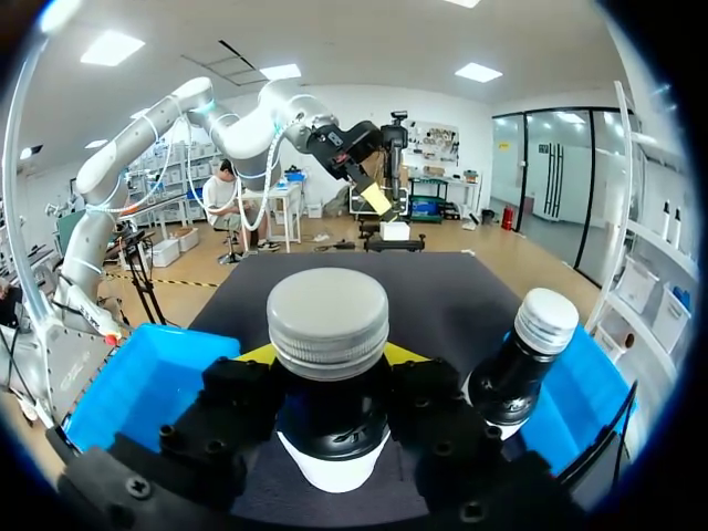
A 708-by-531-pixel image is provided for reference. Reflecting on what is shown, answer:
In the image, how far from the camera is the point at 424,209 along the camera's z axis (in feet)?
12.670

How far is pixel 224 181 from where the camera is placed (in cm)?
215.8

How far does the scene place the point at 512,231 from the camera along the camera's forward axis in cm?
333.4

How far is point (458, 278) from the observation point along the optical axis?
0.520 m

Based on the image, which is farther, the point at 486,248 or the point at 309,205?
the point at 309,205

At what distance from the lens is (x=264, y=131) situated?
37.0 cm

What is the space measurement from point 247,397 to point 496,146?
17.496ft

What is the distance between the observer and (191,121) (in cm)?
52.0

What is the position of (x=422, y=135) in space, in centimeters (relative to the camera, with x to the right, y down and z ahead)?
(150.6, -229.0, 373.6)

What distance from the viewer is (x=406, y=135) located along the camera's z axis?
7.141 feet

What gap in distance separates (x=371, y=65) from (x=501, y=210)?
3583 millimetres

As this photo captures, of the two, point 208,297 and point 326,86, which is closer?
point 208,297

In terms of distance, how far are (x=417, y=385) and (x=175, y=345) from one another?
0.315 m

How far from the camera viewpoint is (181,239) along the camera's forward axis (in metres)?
2.579

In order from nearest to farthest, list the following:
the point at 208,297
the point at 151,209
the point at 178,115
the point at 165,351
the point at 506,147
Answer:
1. the point at 165,351
2. the point at 178,115
3. the point at 208,297
4. the point at 151,209
5. the point at 506,147

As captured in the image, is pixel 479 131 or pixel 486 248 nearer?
pixel 486 248

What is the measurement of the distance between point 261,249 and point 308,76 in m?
2.974

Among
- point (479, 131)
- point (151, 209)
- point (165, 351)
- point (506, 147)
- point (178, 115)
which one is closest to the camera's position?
point (165, 351)

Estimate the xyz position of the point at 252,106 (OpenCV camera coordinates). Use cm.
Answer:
(-166.2, -287.0, 351.2)

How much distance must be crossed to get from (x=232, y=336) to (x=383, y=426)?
1.066 feet

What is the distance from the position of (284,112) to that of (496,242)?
134.48 inches

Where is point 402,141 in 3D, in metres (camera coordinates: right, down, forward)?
(0.631, -1.216, 2.145)

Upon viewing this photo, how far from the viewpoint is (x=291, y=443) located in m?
0.083
